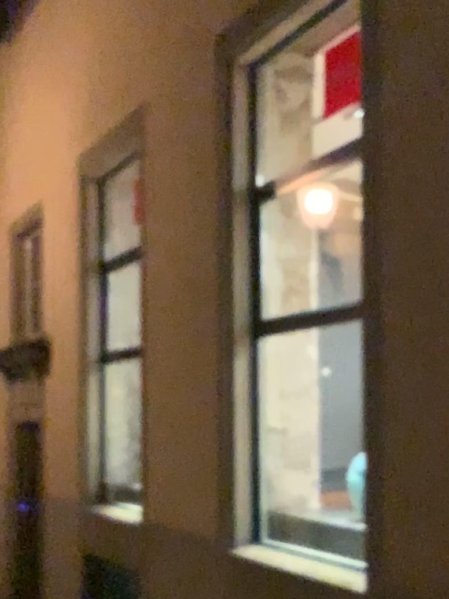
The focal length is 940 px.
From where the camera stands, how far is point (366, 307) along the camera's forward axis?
180 inches

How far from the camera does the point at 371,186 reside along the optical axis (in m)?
4.54

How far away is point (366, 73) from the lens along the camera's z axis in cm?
459

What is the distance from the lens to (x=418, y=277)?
4.17 metres

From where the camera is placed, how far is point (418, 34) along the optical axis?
4.28 m

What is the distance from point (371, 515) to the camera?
14.6ft

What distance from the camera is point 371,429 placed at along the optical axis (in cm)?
447

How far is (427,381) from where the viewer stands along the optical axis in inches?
160

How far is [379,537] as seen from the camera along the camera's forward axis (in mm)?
4346
